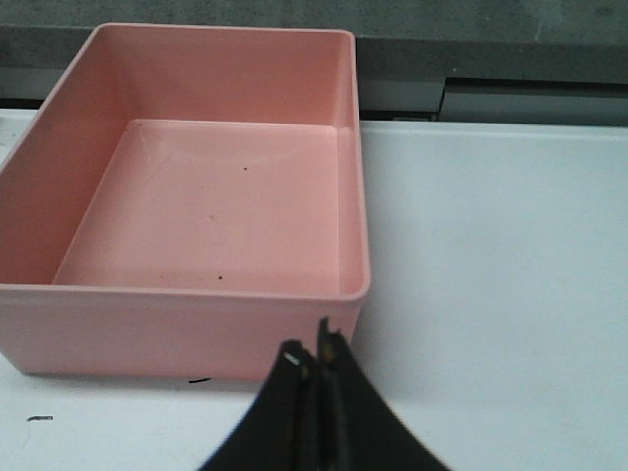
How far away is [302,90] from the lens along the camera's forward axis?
21.41 inches

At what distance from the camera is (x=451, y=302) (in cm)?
41.8

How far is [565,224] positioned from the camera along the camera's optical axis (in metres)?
0.48

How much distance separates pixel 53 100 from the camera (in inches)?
16.22

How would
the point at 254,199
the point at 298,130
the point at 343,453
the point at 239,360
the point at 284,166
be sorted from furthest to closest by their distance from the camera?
the point at 298,130, the point at 284,166, the point at 254,199, the point at 239,360, the point at 343,453

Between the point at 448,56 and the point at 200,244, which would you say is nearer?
the point at 200,244

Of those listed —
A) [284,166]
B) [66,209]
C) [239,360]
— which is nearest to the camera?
[239,360]

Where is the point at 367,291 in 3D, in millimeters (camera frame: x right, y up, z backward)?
(28, -30, -288)

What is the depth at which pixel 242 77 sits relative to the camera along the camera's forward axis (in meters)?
0.53

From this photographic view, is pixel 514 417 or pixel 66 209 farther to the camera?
pixel 66 209

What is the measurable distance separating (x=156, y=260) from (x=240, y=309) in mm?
165

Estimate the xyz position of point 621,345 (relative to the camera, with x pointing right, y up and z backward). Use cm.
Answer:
(22.0, -7.9, -39.5)

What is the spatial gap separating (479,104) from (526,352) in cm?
29.8

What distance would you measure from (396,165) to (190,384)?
0.957 feet

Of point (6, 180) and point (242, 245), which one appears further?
point (242, 245)

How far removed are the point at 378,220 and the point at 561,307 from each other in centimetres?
16.0

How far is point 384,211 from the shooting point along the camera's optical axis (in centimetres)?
48.7

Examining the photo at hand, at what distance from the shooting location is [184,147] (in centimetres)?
53.9

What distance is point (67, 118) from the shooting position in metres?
0.44

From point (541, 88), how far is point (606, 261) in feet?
0.70

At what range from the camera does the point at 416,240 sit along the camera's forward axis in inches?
18.17

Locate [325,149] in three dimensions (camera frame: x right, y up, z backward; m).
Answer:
(0.012, 0.086, -0.543)

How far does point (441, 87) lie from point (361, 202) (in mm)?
291
